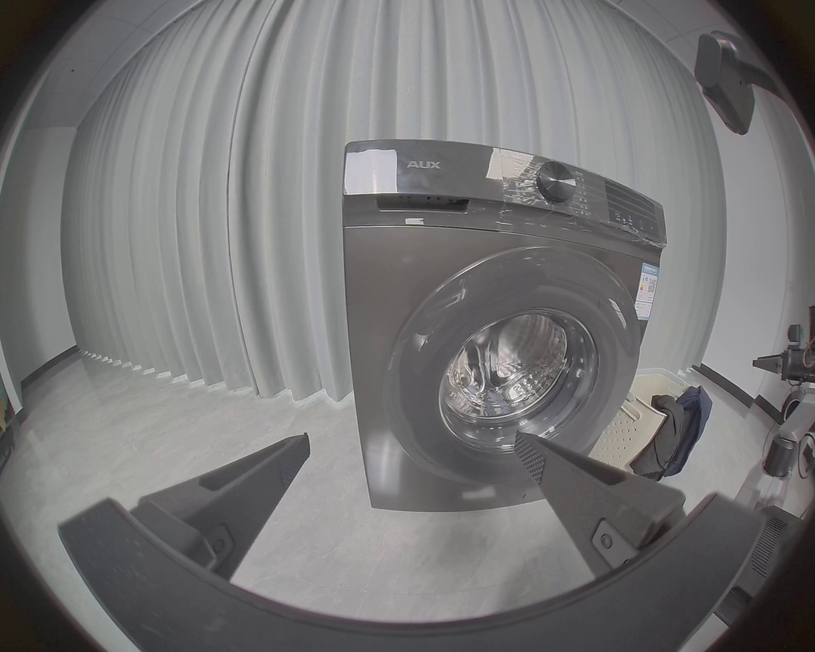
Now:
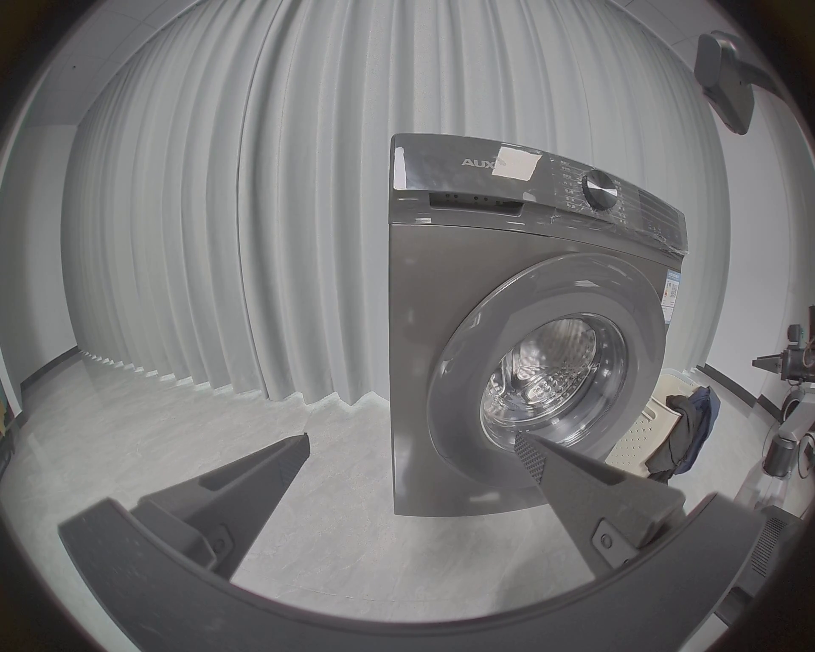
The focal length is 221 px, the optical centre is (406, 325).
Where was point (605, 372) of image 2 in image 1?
[578, 371]
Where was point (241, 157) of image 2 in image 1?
[231, 162]
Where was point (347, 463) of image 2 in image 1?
[330, 458]
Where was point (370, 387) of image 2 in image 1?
hidden
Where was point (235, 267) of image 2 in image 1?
[226, 267]
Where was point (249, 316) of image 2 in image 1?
[239, 315]
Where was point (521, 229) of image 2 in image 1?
[471, 226]
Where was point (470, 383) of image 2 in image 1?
[424, 378]
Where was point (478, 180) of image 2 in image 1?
[422, 180]
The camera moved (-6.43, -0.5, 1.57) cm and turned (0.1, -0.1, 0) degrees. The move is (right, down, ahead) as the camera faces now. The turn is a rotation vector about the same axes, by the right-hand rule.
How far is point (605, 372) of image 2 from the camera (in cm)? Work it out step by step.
Same point in image 1: (578, 371)
Lens distortion: too large to triangulate
Estimated depth ~ 34.3 cm
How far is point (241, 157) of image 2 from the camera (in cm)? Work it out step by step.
Same point in image 1: (231, 162)
Lens distortion: too large to triangulate
Estimated depth ~ 58.5 cm
